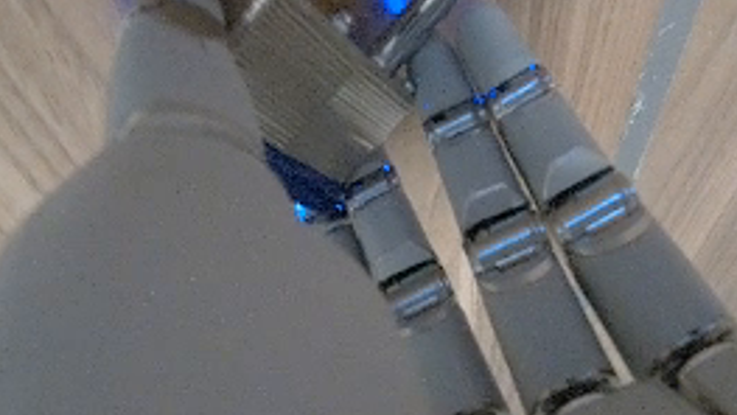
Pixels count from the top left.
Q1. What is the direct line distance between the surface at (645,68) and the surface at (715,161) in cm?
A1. 8.9 centimetres

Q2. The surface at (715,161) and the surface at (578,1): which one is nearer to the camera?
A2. The surface at (578,1)

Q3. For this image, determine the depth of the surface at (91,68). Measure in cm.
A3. 12.9 centimetres

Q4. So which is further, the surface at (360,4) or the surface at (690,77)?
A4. The surface at (690,77)

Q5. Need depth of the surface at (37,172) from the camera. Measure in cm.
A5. 13.9 centimetres

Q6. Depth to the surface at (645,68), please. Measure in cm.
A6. 20.1 centimetres

